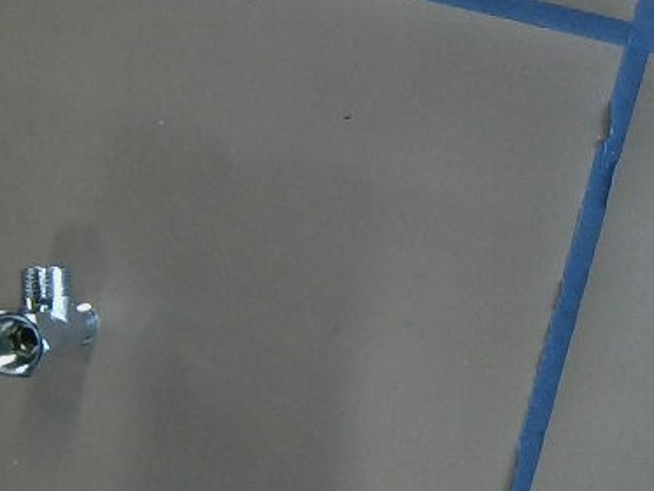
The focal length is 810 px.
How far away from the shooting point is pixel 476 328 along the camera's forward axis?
1.123 feet

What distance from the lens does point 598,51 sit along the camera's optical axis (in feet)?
1.09

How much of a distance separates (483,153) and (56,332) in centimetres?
18.6

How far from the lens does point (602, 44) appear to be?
33.1 cm

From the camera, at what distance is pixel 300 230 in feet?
1.15

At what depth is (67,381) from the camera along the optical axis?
1.194 ft

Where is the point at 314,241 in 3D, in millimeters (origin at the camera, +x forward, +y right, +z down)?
(348, -5, -2)

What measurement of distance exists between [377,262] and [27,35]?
182mm

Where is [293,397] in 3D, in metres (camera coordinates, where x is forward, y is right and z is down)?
(0.353, -0.014, 0.066)

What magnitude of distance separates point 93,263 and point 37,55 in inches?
3.70

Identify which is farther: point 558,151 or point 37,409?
point 37,409

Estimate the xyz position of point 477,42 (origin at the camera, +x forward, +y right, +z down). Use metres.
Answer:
(0.337, 0.063, -0.085)

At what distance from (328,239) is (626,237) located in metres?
0.12

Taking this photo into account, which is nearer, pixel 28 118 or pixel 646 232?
pixel 646 232

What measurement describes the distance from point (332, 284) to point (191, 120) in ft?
0.31

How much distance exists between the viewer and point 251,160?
350mm

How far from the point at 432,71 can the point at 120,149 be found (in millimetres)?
139

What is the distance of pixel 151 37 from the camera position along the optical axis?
1.156ft

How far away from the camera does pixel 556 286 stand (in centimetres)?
33.8

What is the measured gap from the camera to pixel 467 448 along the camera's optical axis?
34.5cm

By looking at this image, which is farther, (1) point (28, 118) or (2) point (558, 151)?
(1) point (28, 118)
